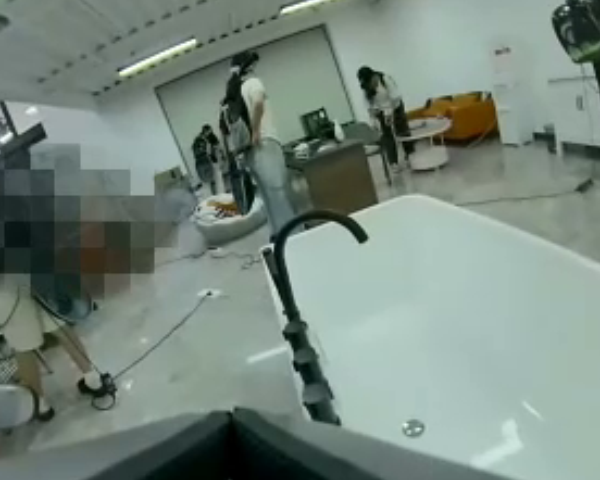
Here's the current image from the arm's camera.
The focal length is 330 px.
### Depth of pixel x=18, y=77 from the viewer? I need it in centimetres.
285.2cm.

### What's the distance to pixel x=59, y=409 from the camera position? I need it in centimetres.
150.6cm.

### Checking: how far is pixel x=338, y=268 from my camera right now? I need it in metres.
1.378m.

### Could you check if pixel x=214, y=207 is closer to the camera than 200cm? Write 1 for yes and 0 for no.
0

